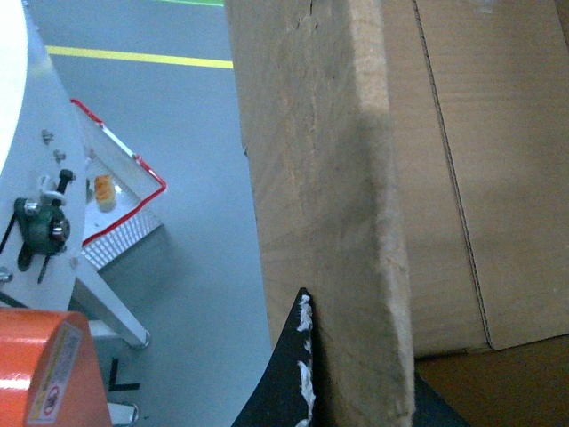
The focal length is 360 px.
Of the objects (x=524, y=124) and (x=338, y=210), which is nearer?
(x=338, y=210)

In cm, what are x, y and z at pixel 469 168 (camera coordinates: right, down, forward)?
(13.6, -4.1, 27.6)

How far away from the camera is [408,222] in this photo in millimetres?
262

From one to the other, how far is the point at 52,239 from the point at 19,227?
34mm

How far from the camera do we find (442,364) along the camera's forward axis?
242 mm

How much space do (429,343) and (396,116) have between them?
0.17 meters

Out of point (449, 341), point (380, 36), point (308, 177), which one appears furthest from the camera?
point (449, 341)

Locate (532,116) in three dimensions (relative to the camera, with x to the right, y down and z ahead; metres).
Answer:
(0.195, -0.086, 0.294)

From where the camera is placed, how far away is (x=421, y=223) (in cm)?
26.3

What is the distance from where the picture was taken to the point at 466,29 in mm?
297

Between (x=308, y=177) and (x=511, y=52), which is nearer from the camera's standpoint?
(x=308, y=177)

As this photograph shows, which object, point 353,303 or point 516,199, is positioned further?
point 516,199

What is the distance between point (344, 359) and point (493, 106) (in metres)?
0.29

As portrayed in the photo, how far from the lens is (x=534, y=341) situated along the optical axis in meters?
0.26

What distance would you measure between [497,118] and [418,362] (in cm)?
20.0

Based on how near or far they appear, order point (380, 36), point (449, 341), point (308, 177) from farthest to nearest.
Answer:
point (449, 341) > point (308, 177) > point (380, 36)

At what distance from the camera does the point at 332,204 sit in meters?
0.07

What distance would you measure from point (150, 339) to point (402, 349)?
121.4 cm

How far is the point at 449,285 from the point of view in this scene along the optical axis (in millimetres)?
259

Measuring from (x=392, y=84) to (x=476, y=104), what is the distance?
7.1cm

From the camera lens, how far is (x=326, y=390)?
0.245 ft

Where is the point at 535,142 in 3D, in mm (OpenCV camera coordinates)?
(196, -64, 290)

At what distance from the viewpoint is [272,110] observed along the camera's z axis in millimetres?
126
